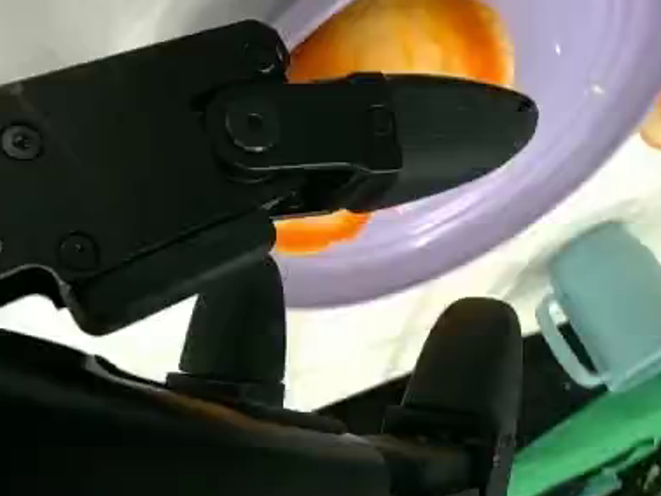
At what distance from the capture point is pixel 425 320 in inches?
17.90

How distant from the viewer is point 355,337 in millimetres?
423

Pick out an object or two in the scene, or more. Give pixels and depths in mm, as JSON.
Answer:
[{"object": "orange roll", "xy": [387, 44], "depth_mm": 182}, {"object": "purple dish", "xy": [595, 18], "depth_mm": 247}]

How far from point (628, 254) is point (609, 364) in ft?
0.247

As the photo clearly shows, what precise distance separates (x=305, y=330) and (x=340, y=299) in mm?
85

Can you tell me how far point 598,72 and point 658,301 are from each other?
0.205 m

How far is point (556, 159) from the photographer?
30.6cm

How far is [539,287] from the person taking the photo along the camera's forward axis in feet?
1.623

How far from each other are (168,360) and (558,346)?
0.790 ft

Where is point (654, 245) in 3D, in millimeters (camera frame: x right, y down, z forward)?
(265, -3, 538)

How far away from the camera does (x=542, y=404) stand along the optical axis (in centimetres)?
85.3

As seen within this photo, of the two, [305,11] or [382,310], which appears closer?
[305,11]

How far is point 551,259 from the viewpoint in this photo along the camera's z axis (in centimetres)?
46.3

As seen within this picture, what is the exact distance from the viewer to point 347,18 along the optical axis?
0.589 feet

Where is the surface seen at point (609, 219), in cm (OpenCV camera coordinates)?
(18.8, -2.0, 44.8)

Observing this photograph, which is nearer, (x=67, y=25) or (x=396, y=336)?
(x=67, y=25)

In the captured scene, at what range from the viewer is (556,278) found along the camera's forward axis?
459 millimetres

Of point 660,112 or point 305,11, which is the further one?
point 660,112
